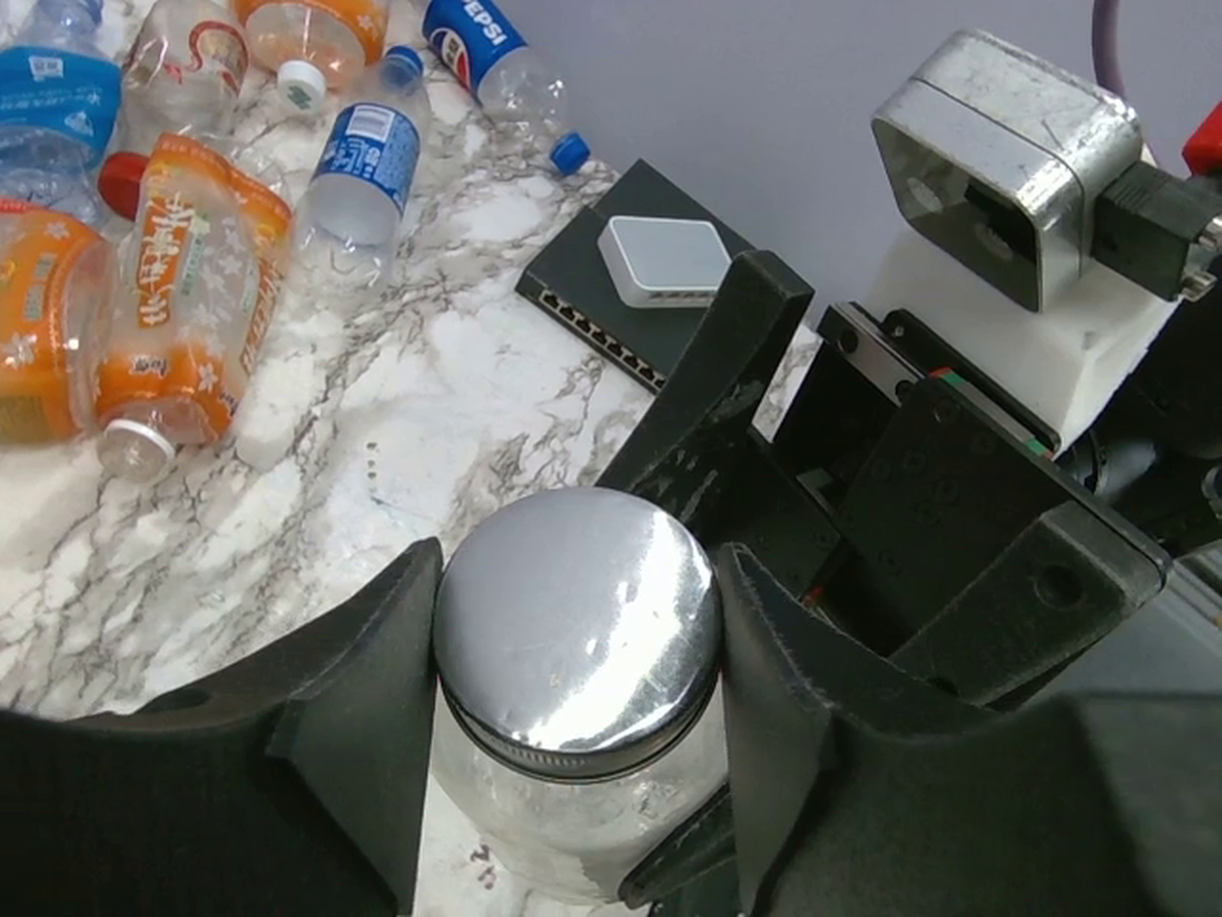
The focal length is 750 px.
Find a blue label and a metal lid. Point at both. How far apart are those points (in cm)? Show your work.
Blue label: pixel (468, 33), depth ~ 59.6 cm
Metal lid: pixel (579, 602), depth ~ 12.9 cm
Difference in the image plane ~ 38.9 cm
Depth difference = 59.6 - 12.9 = 46.7 cm
Total distance = sqrt(difference in the image plane**2 + depth difference**2) = sqrt(38.9**2 + 46.7**2) = 60.8 cm
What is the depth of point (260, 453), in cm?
41.0
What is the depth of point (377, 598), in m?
0.11
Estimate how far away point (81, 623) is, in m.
0.34
